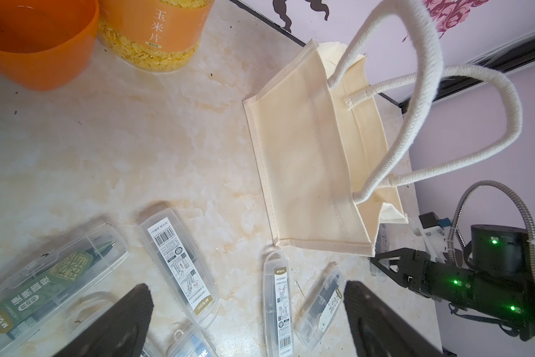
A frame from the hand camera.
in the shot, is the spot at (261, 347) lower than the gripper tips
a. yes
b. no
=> a
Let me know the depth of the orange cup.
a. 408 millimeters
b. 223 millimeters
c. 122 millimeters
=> b
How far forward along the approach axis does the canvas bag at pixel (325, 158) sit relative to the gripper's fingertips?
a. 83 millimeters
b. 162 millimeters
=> b
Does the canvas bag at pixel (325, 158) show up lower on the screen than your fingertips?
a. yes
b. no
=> b
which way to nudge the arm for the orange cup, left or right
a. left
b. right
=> a
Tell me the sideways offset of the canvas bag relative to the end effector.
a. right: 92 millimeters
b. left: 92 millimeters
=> a
